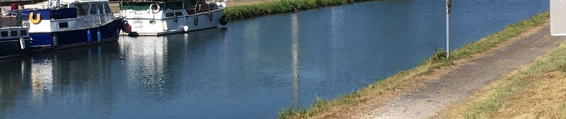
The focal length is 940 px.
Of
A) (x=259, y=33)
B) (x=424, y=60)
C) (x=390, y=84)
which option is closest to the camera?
(x=390, y=84)

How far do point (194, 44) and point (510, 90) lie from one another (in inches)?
929

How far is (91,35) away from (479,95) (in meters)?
23.8

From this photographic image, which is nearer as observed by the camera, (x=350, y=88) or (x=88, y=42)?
(x=350, y=88)

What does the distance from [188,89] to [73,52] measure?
12.9 metres

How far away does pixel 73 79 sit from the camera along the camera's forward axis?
98.4 feet

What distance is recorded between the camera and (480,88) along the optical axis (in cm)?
2151

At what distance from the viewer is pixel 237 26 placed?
50.8 meters

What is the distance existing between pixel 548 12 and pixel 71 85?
30.7 meters

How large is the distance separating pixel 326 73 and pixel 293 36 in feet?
47.3

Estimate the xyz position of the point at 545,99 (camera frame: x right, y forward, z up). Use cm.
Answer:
(501, 1811, -78)

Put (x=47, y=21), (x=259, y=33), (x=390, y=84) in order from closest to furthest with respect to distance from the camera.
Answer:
1. (x=390, y=84)
2. (x=47, y=21)
3. (x=259, y=33)

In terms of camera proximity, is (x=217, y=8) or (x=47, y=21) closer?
(x=47, y=21)

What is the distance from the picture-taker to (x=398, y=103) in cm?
1921

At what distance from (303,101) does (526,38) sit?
1387cm

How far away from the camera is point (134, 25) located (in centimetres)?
4532

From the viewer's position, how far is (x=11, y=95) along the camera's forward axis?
26587mm

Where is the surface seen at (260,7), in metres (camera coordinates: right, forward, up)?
(-1.41, 58.55, 3.26)

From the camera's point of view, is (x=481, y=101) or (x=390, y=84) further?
(x=390, y=84)

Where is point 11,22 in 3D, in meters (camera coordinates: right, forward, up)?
(-10.63, 36.88, 1.46)

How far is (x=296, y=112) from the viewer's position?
18.8 meters

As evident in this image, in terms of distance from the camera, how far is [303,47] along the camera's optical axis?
38.7 meters

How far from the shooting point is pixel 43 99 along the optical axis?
25.7 m
